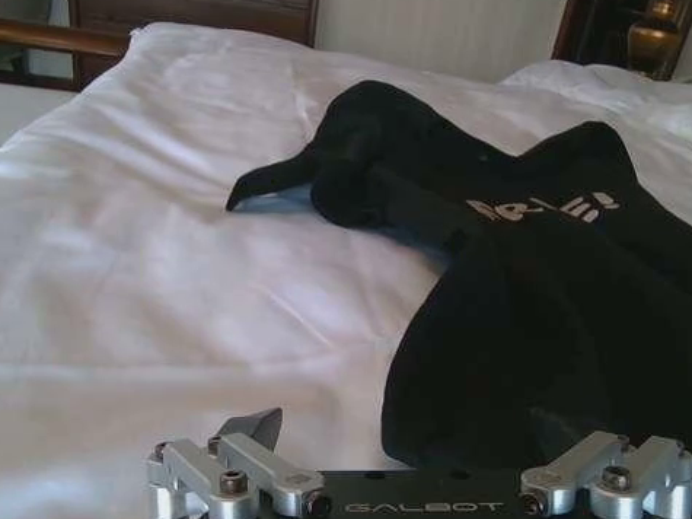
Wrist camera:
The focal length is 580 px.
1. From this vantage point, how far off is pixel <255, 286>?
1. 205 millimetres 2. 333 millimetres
2. 333 millimetres
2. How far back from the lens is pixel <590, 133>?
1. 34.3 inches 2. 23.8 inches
2. 23.8 inches
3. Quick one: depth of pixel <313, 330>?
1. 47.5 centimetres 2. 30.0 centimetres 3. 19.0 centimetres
2. 30.0 centimetres
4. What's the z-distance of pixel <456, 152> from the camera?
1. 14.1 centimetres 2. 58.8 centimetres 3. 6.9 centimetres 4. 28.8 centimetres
2. 58.8 centimetres
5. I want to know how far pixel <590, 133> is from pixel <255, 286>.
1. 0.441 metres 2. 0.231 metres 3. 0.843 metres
1. 0.441 metres
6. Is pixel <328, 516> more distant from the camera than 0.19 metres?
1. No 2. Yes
1. No
